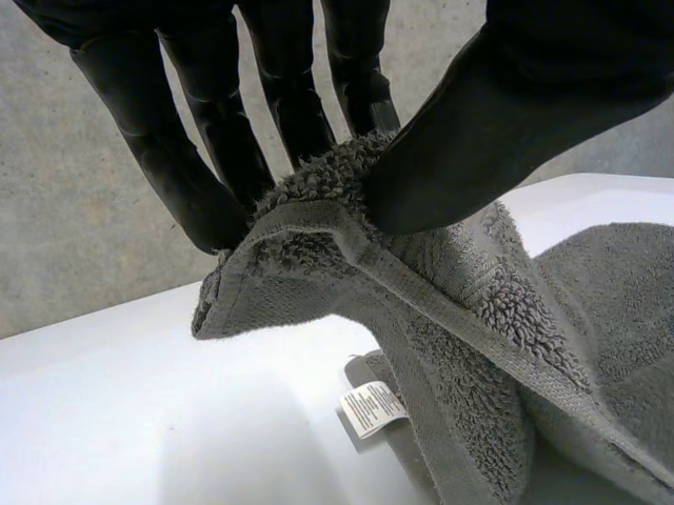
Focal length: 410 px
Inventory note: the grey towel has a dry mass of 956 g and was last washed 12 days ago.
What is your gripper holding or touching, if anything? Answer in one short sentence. My gripper is holding a grey towel.
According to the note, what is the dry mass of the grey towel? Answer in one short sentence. The grey towel has a dry mass of 956 g.
what is distance of point (42, 467) to the camera
I need it in cm. Number only. 32.3
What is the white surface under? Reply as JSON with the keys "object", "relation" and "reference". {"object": "white surface", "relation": "under", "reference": "grey towel"}
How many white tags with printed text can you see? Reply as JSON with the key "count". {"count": 1}
Please compare point (129, 54) and point (400, 423) and say which is nearer to the camera. point (129, 54)
